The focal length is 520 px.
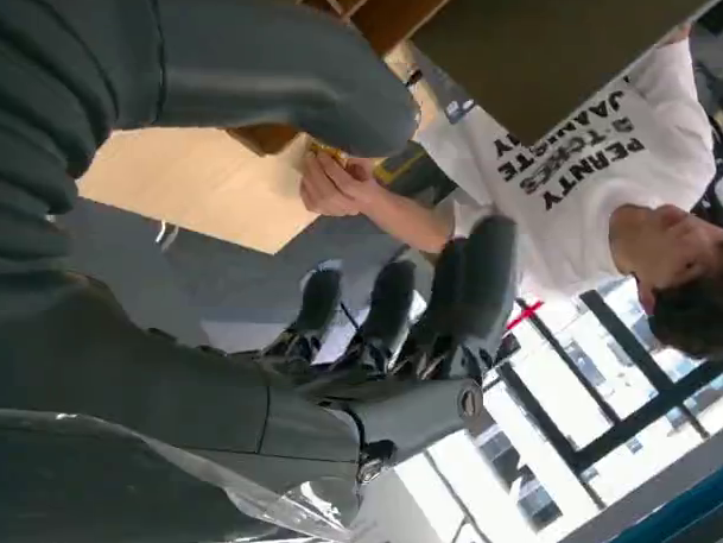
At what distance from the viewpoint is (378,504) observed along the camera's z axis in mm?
4686

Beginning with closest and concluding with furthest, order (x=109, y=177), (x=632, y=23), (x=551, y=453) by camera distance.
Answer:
(x=632, y=23) → (x=109, y=177) → (x=551, y=453)

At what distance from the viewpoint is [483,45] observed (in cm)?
41.9

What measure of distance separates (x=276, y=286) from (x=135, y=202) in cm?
237.1

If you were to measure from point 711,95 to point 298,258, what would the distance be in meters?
2.017

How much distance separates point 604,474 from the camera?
4474mm

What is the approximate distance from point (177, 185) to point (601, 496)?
502.2 cm

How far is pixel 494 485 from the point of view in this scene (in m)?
4.768

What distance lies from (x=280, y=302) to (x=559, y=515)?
11.172ft

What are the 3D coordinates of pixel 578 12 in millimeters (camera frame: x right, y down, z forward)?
(168, -200, 380)

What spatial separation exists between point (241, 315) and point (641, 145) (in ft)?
7.868

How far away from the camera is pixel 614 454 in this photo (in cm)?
446.3

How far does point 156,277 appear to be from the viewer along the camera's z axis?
1289 millimetres

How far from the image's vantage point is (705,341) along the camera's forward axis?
0.690 m

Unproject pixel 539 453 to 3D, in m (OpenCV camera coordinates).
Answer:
(1.686, 1.720, 4.681)

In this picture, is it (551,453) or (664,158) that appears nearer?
(664,158)

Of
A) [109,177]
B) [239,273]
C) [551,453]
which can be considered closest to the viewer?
[109,177]

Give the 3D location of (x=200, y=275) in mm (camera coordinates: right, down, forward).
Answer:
(-687, 16, 2304)

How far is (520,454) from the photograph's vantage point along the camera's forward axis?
15.540 feet

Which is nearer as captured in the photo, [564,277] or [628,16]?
[628,16]

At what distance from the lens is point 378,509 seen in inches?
184.26

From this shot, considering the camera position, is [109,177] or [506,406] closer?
[109,177]

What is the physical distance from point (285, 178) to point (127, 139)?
0.700ft
